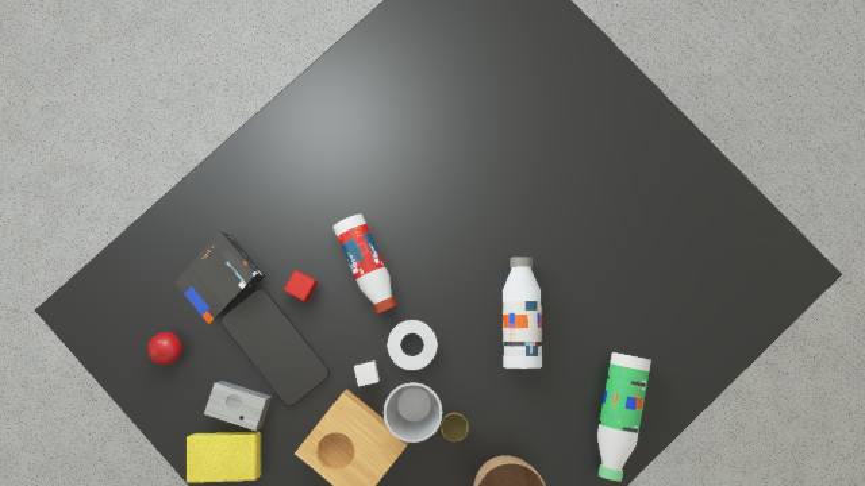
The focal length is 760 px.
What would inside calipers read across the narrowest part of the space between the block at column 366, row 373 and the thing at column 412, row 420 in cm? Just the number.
2.8
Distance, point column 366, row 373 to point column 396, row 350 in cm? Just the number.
5.0
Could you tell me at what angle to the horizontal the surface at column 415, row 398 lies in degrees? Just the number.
0
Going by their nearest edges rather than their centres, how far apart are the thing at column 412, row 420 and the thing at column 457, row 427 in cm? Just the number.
1.4
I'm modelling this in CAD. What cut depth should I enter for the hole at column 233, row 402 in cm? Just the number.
0.8
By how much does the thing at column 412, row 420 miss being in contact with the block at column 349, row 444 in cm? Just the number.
0.9
